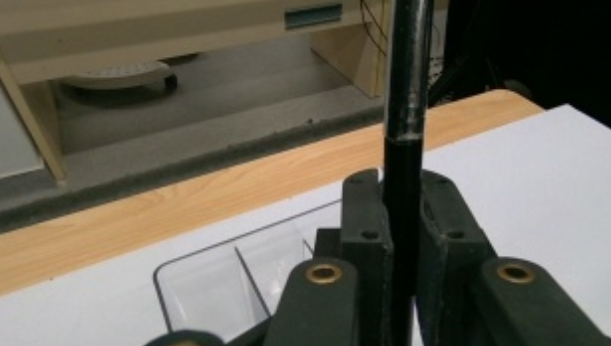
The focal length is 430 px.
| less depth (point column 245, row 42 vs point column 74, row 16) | Point column 74, row 16 |
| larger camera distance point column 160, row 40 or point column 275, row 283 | Point column 160, row 40 |
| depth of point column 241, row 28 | 5 ft |
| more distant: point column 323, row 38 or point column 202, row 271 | Point column 323, row 38 |
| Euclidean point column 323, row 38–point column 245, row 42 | 2 ft |
